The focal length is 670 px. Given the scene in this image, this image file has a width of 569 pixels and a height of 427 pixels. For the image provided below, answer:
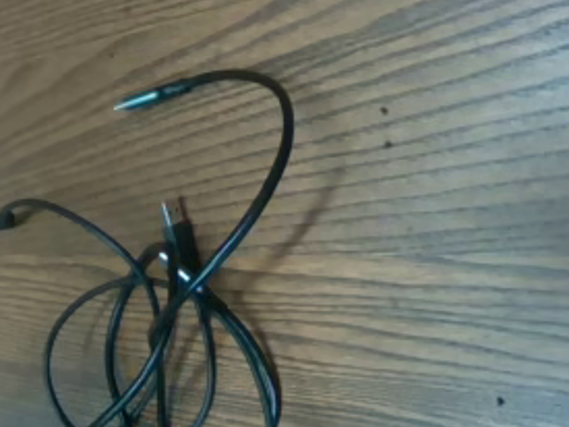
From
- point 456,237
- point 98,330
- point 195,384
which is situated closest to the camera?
point 456,237

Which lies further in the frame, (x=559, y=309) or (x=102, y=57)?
(x=102, y=57)

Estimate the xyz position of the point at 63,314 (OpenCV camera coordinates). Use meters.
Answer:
(-0.138, 0.063, 0.408)

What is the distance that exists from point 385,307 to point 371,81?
3.86 inches

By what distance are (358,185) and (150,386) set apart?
17.4 cm

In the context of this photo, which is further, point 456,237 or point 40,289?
point 40,289

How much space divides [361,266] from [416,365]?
0.162ft

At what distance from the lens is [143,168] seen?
14.18 inches

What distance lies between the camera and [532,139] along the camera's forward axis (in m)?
0.260

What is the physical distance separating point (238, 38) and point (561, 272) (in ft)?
0.575

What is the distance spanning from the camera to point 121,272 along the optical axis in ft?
1.245

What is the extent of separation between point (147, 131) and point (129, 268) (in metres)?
0.078

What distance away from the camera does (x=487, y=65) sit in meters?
0.265

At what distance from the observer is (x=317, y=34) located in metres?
0.299

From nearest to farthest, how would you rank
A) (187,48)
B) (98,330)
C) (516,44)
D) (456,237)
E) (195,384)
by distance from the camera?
(516,44) → (456,237) → (187,48) → (195,384) → (98,330)

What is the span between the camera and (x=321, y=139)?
12.01 inches

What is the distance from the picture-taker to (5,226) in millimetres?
423

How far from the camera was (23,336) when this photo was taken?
0.433 meters

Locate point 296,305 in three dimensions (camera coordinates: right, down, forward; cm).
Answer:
(0.5, 4.4, 32.2)

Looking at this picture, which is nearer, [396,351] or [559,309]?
[559,309]

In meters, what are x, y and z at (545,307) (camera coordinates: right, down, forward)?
(0.100, 0.037, 0.265)

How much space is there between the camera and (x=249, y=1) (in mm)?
315

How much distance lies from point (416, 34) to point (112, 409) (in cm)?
25.7
